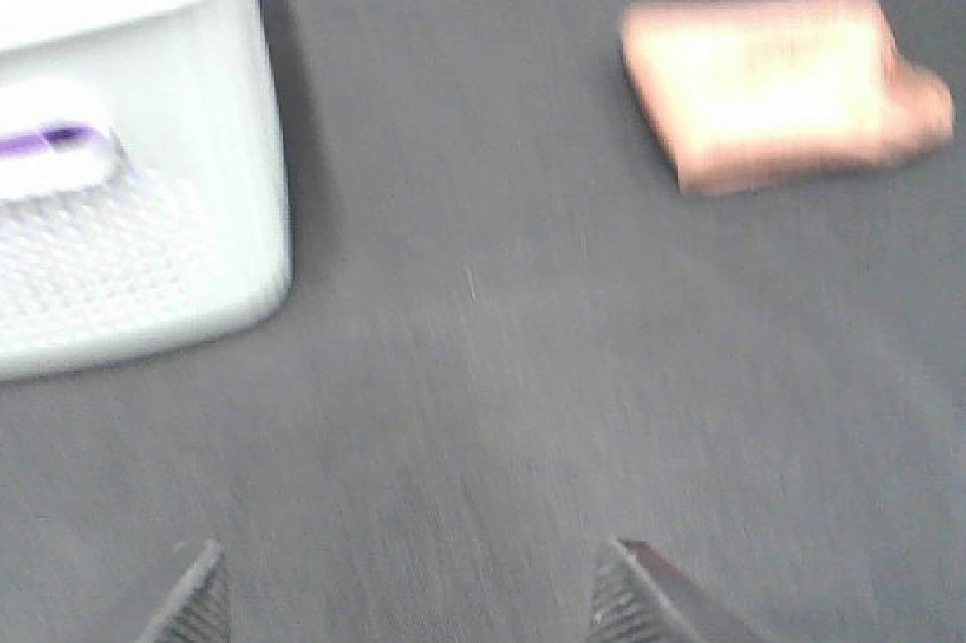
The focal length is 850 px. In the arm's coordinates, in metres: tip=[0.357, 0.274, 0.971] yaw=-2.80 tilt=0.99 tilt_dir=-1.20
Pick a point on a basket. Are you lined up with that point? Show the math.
Basket: pixel (73, 208)
Spot straight below the gripper: below the picture
Gap right in the picture ≈ -0.144 m
Gap up in the picture ≈ 0.227 m
Picture right, in the arm's axes = (cos(yaw), sin(yaw)) = (cos(-2.80), sin(-2.80)) = (-0.942, -0.335)
Picture up, in the arm's axes = (-sin(yaw), cos(yaw)) = (0.335, -0.942)
Move = gap right × picture right + gap up × picture up = -0.144 × (-0.942, -0.335) + 0.227 × (0.335, -0.942) = (0.212, -0.166) m
Goal = tip + move = (0.357, 0.274) + (0.212, -0.166) = (0.569, 0.108) m
Distance to move = √(0.212² + (-0.166)²) = 0.269 m
Lined up (within 0.02 m)? 0.269 ≥ 0.02, so no
